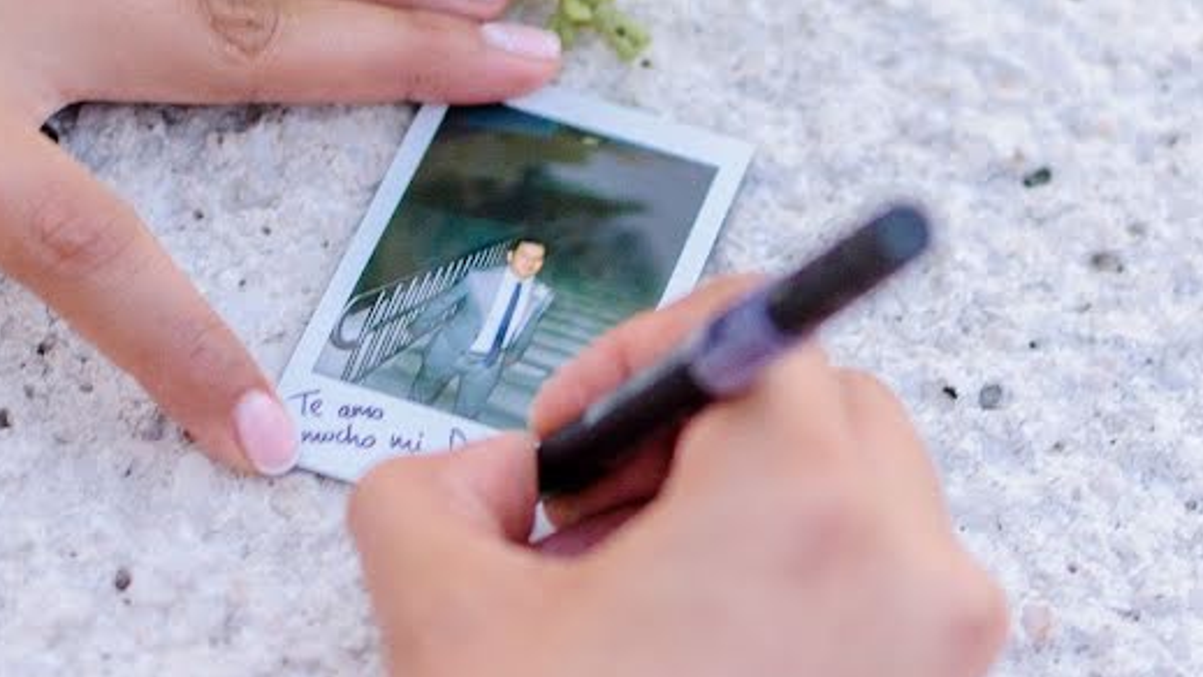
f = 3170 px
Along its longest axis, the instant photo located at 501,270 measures 3 inches.
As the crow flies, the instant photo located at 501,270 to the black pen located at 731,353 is 4 inches.
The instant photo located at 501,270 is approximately 2 inches in width.
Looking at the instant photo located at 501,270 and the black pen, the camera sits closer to the black pen.
